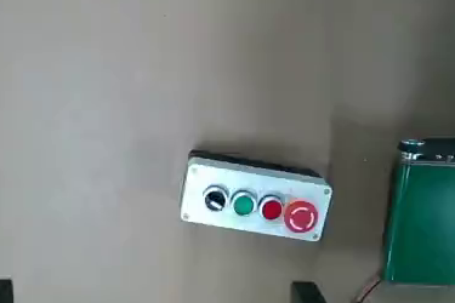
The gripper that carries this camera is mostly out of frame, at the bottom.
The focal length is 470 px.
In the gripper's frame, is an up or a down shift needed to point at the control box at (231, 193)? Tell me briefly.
You'd move down.
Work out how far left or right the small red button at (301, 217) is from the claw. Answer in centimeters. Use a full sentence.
Lining my fingers up with the small red button at (301, 217) takes a sideways move of 14.1 cm right.
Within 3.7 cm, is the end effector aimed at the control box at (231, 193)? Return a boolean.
false
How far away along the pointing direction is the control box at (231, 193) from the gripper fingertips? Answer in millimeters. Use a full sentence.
Along the gripper's pointing direction, the control box at (231, 193) lies ahead of the fingertips by 391 mm.
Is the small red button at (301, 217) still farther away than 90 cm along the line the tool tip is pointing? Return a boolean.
false
